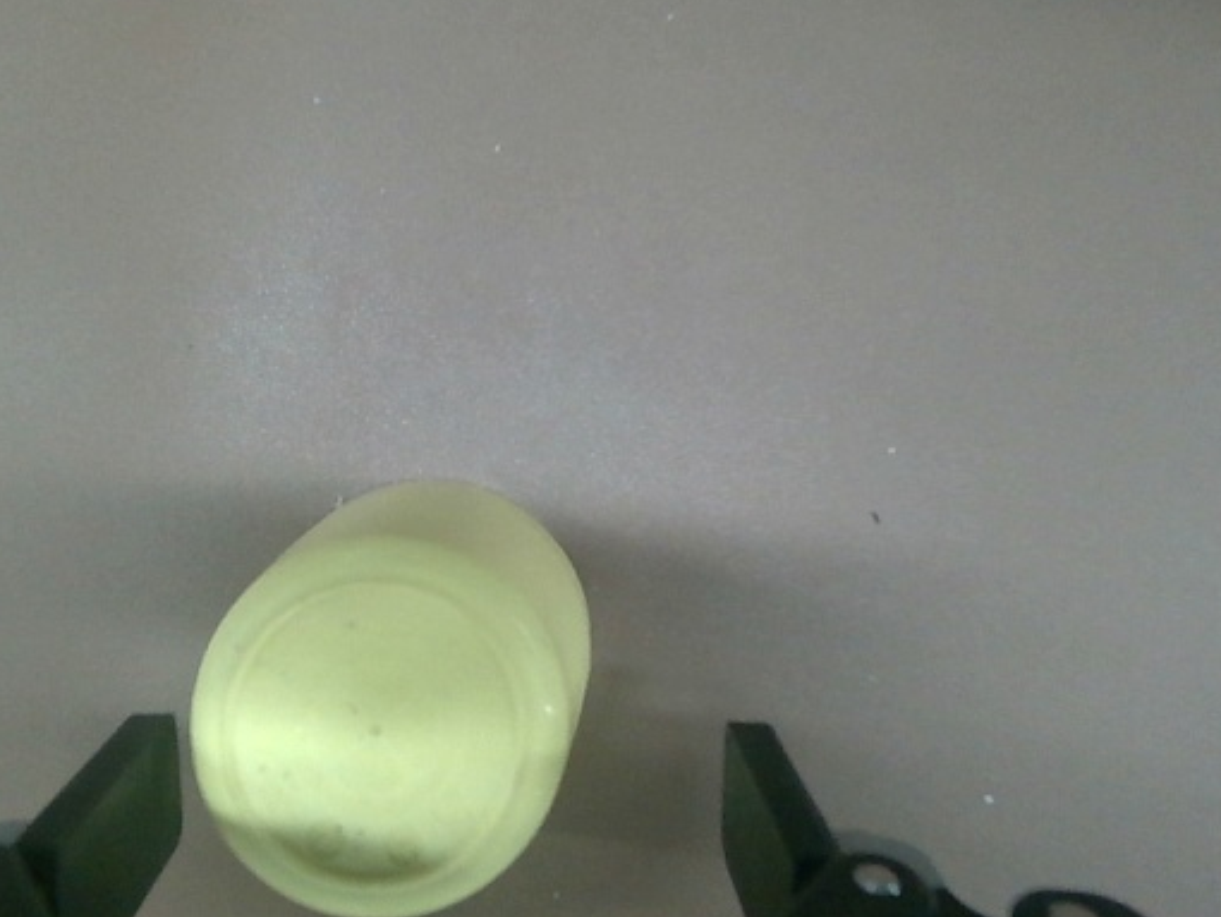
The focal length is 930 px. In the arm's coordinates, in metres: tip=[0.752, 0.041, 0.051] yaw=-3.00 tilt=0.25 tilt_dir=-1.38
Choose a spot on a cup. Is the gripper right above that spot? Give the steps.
Cup: at (393, 707)
Where the gripper would land: (459, 745)
Offset right in the image ≈ -0.007 m
Offset up in the image ≈ 0.012 m
Image right, in the arm's axes = (cos(yaw), sin(yaw)) = (cos(-3.00), sin(-3.00)) = (-0.990, -0.141)
Image up, in the arm's axes = (-sin(yaw), cos(yaw)) = (0.141, -0.990)
Move = offset right × image right + offset up × image up = -0.007 × (-0.990, -0.141) + 0.012 × (0.141, -0.990) = (0.009, -0.011) m
New position = tip + move = (0.752, 0.041) + (0.009, -0.011) = (0.761, 0.030) m
Length of the move = √(0.009² + (-0.011)²) = 0.014 m
Lined up (within 0.02 m)? 0.014 < 0.02, so yes
